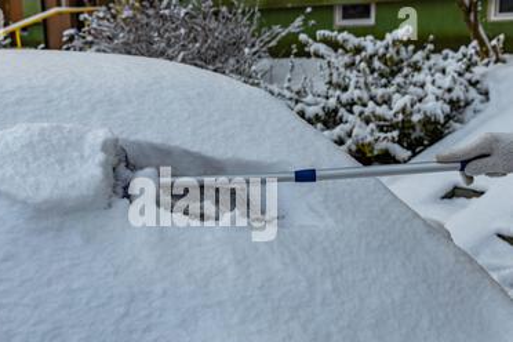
The snow brush at (345, 171) is how far from the camera, in m? Return JSON.

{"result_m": 2.91}

If I'm looking through this camera, how far away is the mound of snow at (47, 164), in m? Return JSON.

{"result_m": 2.73}

